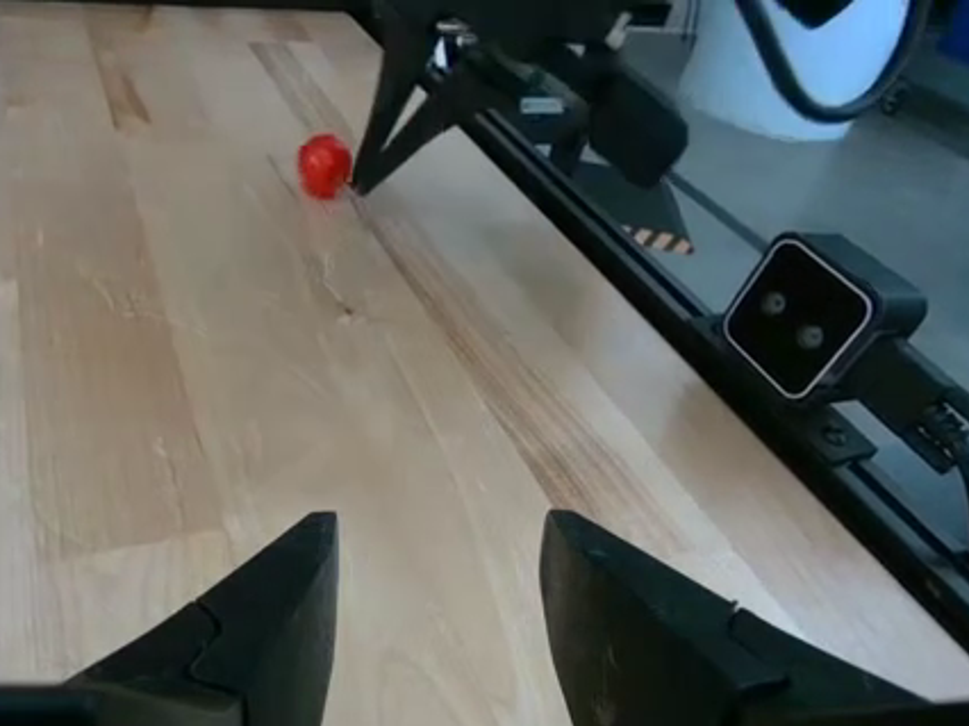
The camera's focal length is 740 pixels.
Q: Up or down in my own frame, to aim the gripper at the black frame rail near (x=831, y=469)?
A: Down.
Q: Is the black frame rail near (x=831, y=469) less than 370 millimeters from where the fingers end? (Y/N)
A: Y.
